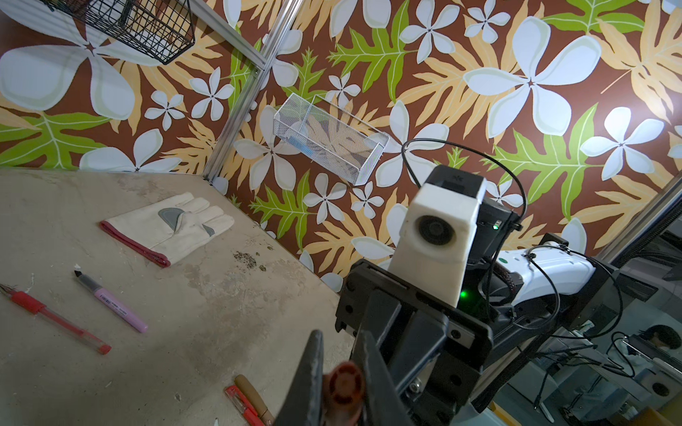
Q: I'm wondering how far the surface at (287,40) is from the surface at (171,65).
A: Approximately 34.0 centimetres.
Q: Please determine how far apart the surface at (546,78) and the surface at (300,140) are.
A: Approximately 60.2 centimetres.
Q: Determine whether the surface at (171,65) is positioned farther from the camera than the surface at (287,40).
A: Nope.
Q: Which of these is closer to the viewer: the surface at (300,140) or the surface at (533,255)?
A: The surface at (533,255).
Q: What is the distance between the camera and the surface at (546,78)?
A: Approximately 55.8 centimetres.
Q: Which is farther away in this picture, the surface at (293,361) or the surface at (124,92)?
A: The surface at (124,92).
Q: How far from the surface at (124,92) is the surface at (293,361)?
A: Approximately 60.5 centimetres.
